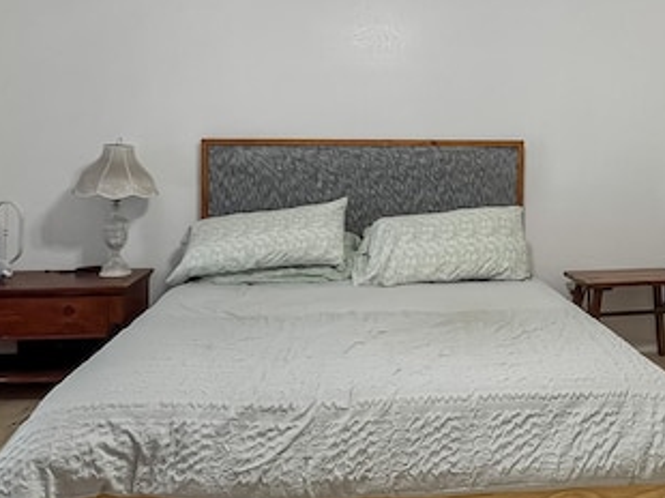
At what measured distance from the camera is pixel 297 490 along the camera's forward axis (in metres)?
1.95

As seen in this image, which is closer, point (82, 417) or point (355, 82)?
point (82, 417)

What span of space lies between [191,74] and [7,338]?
157 cm

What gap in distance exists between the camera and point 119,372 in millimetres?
2231

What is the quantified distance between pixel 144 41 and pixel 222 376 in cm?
249

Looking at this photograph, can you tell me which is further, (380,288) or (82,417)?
(380,288)

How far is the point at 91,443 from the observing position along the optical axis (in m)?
1.97

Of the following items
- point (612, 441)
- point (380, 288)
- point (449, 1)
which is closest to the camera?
point (612, 441)

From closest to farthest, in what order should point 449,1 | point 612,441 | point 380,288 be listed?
1. point 612,441
2. point 380,288
3. point 449,1

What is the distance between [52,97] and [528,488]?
3227 mm

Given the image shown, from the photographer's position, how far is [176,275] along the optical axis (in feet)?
12.1

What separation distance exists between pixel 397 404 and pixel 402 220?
1.87 m

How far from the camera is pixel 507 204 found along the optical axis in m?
4.06

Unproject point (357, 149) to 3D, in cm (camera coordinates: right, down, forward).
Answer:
(14, -53, 405)

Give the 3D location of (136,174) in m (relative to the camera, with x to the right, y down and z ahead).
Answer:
(-0.95, -0.37, 3.88)

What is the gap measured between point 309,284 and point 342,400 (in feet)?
5.02

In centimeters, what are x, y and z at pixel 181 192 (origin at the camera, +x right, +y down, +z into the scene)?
(-78, -30, 414)

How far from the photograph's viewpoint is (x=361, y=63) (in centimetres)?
408

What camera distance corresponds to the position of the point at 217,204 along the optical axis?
4085 millimetres

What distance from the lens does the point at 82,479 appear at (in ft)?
6.41

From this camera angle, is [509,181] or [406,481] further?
[509,181]

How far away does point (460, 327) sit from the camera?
2636mm

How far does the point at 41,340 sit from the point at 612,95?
3.18 meters
